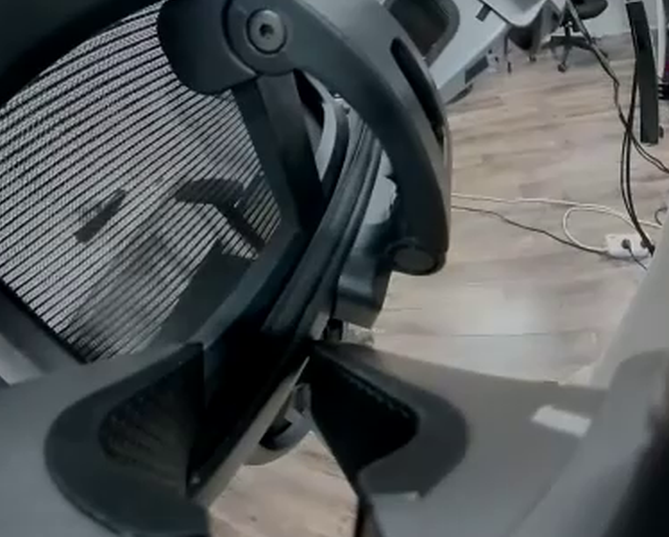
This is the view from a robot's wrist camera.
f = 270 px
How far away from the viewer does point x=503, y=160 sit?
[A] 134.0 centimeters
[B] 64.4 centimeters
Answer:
[A]
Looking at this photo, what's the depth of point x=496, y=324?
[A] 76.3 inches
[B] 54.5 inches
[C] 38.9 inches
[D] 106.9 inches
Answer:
[C]
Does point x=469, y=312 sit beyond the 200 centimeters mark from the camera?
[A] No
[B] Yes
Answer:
[A]
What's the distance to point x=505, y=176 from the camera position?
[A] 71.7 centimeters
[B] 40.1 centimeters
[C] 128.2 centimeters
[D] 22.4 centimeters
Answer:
[C]
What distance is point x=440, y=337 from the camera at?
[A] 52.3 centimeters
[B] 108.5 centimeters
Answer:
[B]
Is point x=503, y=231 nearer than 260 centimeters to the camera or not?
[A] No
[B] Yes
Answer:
[B]
